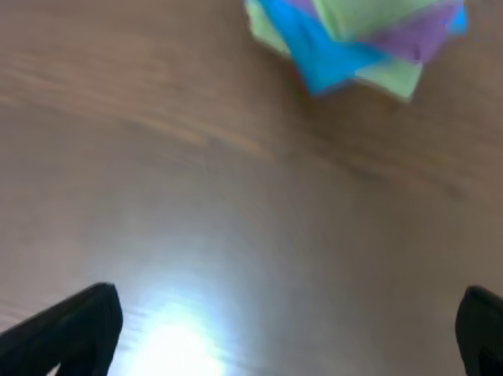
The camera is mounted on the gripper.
Q: How far off is the green cloth near column 393, row 75 from the fingertips in each gripper direction? In cm, please.
A: right: 9.4, then up: 0.9, then forward: 25.4
